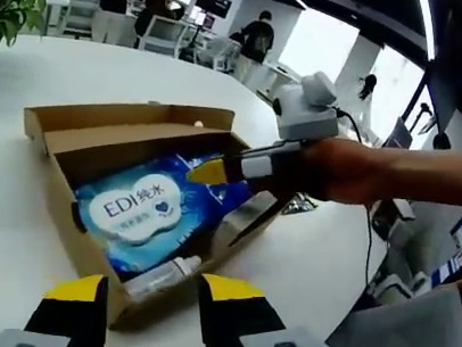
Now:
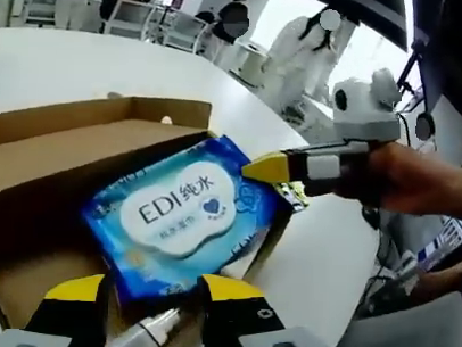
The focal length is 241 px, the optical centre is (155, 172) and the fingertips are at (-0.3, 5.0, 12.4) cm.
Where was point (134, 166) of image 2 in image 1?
[170, 153]
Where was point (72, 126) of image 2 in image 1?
[122, 122]
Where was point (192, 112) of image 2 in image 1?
[219, 118]
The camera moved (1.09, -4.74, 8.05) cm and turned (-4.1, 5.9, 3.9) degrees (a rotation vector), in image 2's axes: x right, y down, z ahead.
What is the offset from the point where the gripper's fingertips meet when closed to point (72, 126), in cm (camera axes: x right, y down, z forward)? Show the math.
In image 1: (122, 122)
Lens distortion: too large to triangulate
Depth ≈ 33.3 cm
Right of the camera ≈ -12.3 cm
Down from the camera ≈ -6.6 cm
From the fingertips = (right, down, depth) - fingertips = (-12.3, -6.6, 33.3) - (-0.3, 5.0, 12.4) = (-12.0, -11.6, 20.9) cm
Between the fingers? no
